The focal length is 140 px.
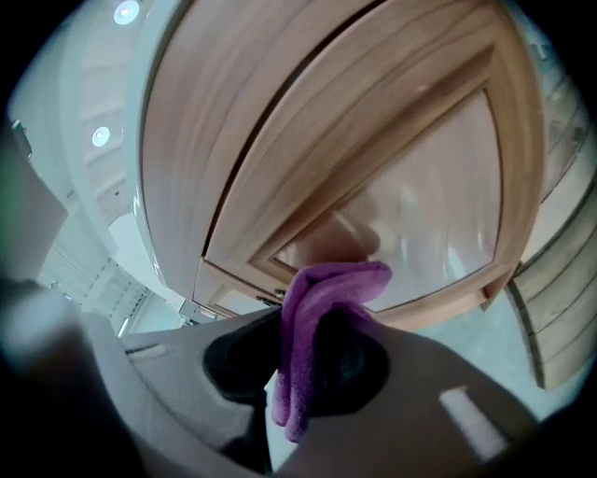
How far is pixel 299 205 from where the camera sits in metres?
0.080

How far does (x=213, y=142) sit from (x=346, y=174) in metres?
0.072

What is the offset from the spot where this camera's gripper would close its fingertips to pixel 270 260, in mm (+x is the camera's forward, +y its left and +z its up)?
(14, 19, 33)

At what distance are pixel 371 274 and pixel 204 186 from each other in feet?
0.433

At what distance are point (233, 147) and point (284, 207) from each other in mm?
47

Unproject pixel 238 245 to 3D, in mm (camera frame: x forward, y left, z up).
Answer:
(113, 51, -6)

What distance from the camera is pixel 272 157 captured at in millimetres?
61

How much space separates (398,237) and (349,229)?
0.052m

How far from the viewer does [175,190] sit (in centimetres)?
8.2

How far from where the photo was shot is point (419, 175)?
0.215 feet

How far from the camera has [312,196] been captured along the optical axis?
2.92 inches

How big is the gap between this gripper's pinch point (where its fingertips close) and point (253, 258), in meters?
0.051

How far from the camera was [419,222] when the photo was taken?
0.093m

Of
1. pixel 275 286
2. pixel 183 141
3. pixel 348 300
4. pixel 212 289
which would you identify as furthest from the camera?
pixel 212 289

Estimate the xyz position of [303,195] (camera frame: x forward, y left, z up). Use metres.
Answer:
(0.074, -0.002, 0.023)

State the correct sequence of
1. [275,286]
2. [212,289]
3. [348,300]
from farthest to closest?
[212,289] → [275,286] → [348,300]

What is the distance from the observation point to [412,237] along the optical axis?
0.100 meters

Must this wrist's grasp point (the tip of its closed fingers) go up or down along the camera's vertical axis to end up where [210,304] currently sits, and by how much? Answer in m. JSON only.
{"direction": "down", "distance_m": 0.097}

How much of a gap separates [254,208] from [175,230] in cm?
9.7

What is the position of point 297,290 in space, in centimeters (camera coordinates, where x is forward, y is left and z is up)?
(9.6, 0.2, -3.8)

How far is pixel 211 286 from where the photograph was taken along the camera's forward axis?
0.185 meters

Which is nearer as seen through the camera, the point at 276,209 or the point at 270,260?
the point at 276,209

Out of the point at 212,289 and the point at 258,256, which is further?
the point at 212,289

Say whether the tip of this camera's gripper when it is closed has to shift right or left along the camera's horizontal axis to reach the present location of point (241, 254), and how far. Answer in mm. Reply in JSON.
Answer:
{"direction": "left", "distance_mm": 45}

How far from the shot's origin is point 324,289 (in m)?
0.094

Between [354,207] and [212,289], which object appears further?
[212,289]

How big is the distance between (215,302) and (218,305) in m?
0.026
